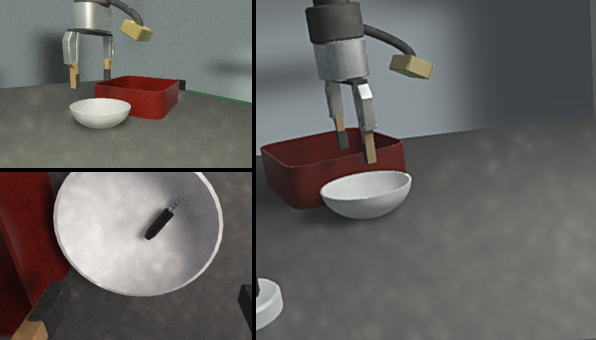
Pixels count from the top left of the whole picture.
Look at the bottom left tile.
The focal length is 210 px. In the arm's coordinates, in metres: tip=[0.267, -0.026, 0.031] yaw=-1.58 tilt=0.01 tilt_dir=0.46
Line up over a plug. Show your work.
Plug: pixel (160, 221)
Spot straight below the gripper: (155, 232)
Error right in the image ≈ 0.005 m
Error up in the image ≈ 0.011 m
Image right, in the arm's axes = (cos(yaw), sin(yaw)) = (cos(-1.58), sin(-1.58)) = (-0.009, -1.000)
Image up, in the arm's axes = (-sin(yaw), cos(yaw)) = (1.000, -0.009)
Move = error right × image right + error up × image up = 0.005 × (-0.009, -1.000) + 0.011 × (1.000, -0.009) = (0.011, -0.005) m
Target = tip + move = (0.267, -0.026) + (0.011, -0.005) = (0.278, -0.031) m
Length of the move = √(0.011² + (-0.005)²) = 0.012 m
Lined up before the move (within 0.02 m)? 0.012 < 0.02, so yes
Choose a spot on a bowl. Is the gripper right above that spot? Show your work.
Bowl: pixel (123, 213)
Spot straight below the gripper: (155, 232)
Error right in the image ≈ -0.032 m
Error up in the image ≈ 0.014 m
Image right, in the arm's axes = (cos(yaw), sin(yaw)) = (cos(-1.58), sin(-1.58)) = (-0.009, -1.000)
Image up, in the arm's axes = (-sin(yaw), cos(yaw)) = (1.000, -0.009)
Move = error right × image right + error up × image up = -0.032 × (-0.009, -1.000) + 0.014 × (1.000, -0.009) = (0.014, 0.032) m
Target = tip + move = (0.267, -0.026) + (0.014, 0.032) = (0.281, 0.006) m
Length of the move = √(0.014² + 0.032²) = 0.035 m
Lined up (within 0.02 m)? 0.035 ≥ 0.02, so no
